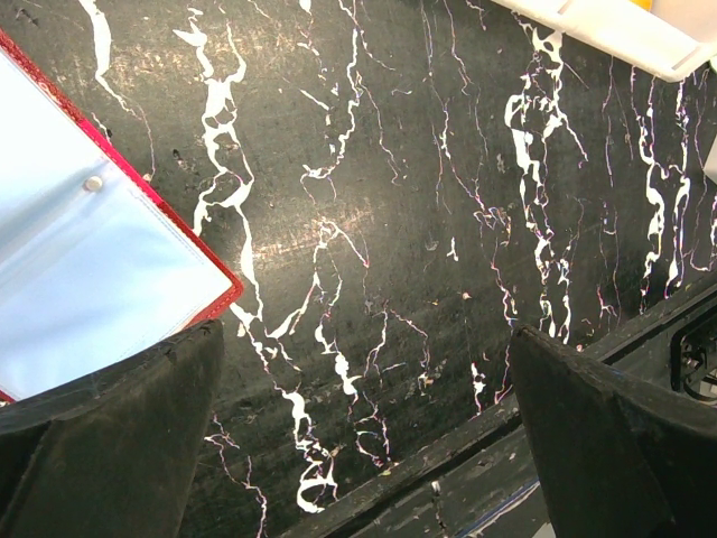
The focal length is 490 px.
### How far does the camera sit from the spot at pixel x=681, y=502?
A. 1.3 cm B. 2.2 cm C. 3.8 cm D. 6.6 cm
D

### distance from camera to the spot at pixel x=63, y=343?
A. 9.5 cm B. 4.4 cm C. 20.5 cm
C

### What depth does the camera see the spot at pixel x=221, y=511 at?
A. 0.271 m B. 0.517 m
A

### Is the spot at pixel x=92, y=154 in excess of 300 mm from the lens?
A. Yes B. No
B

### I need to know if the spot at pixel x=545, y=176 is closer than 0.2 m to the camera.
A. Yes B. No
B

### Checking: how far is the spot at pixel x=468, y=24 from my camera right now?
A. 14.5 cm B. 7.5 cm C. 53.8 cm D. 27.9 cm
D

